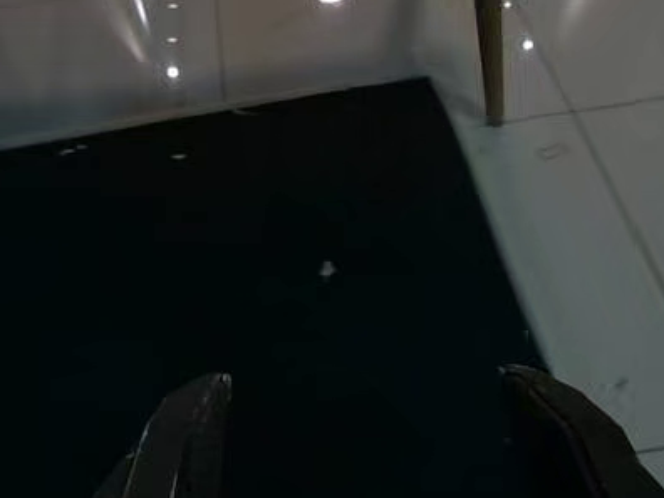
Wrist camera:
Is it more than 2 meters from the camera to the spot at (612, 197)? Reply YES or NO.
NO.
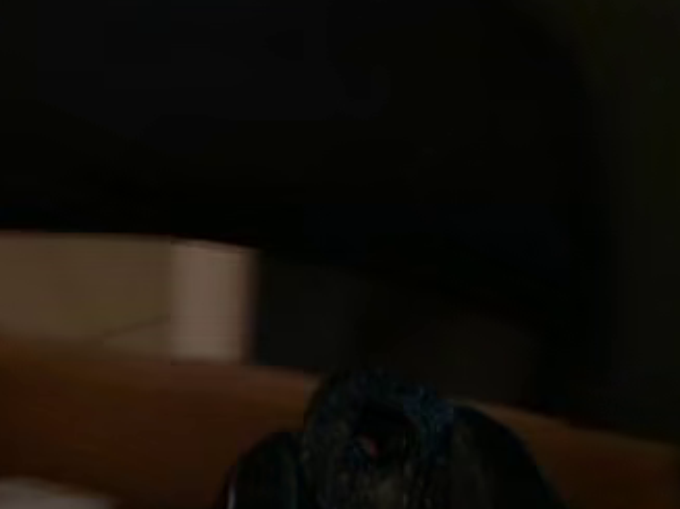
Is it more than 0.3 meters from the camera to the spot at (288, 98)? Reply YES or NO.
YES.
